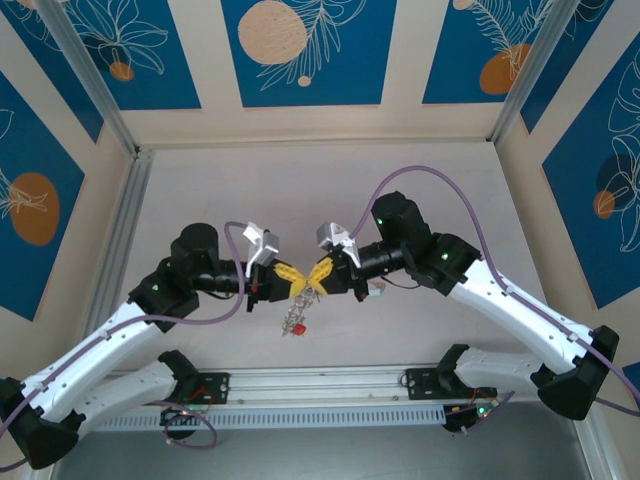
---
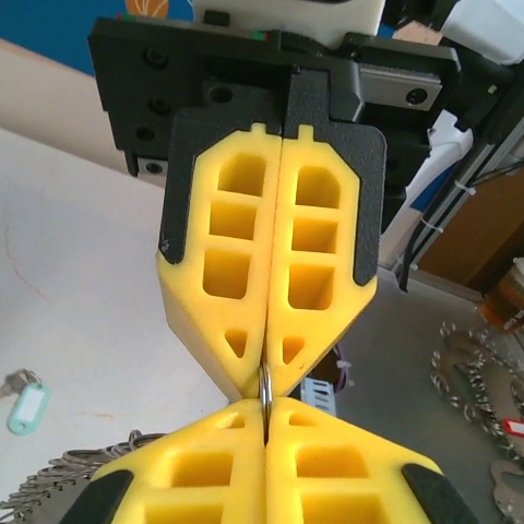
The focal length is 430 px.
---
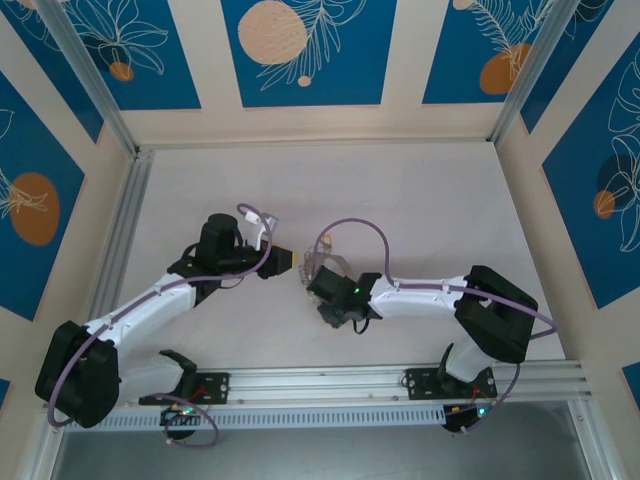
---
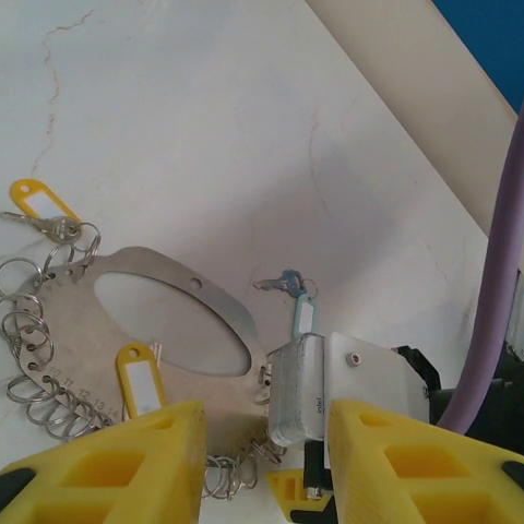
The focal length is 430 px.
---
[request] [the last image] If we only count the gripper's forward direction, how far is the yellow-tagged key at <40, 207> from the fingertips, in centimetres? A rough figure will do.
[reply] ~18 centimetres
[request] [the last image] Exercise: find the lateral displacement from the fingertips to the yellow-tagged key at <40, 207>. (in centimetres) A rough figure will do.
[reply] 14 centimetres to the left
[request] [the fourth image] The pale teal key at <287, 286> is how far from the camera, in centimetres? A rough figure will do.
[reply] ~35 centimetres
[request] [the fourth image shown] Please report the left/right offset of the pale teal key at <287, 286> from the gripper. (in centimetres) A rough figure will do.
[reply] 2 centimetres to the right
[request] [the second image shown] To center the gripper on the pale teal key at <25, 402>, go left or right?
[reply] Left
